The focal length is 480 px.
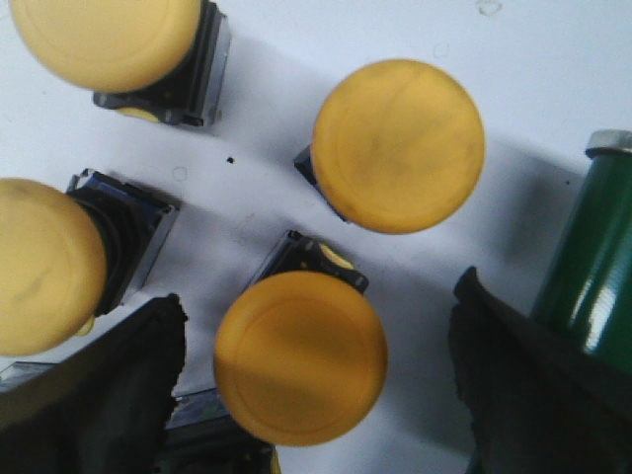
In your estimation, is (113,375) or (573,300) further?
(573,300)

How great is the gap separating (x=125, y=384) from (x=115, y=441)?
1.0cm

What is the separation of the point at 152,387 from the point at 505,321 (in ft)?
0.252

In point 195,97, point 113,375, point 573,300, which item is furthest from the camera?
point 195,97

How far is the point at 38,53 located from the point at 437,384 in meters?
0.167

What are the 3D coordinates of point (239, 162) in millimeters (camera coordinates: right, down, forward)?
(-28, -19, 177)

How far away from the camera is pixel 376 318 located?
0.360 ft

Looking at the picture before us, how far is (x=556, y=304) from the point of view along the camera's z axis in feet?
0.399

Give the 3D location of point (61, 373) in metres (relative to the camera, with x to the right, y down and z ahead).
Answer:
(-0.043, 0.027, 0.082)

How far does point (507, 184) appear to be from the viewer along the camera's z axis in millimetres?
183

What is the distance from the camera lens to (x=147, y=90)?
0.134 meters

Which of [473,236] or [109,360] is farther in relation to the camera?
[473,236]

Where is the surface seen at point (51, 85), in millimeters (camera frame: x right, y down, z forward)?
(-93, -45, 171)

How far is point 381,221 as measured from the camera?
4.19 inches

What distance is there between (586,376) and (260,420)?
6.4cm

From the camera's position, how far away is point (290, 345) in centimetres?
10.5

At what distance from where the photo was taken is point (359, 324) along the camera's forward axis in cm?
10.6

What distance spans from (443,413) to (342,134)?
133 millimetres

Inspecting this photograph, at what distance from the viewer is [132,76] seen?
0.101 metres

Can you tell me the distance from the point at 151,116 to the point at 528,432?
119 mm

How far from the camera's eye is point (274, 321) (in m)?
0.105

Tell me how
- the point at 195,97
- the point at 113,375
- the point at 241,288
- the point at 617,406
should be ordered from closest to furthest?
the point at 617,406 < the point at 113,375 < the point at 195,97 < the point at 241,288

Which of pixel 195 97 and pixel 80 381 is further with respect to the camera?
pixel 195 97
